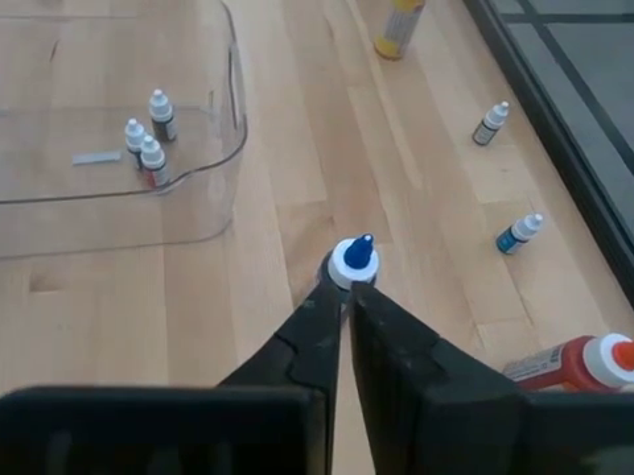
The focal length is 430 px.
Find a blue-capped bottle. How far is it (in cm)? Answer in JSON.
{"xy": [518, 235], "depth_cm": 34.6}
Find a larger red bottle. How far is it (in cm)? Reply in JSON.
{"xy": [597, 363], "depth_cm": 24.1}
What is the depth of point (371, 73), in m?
0.456
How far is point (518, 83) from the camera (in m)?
0.465
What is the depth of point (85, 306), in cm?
29.5
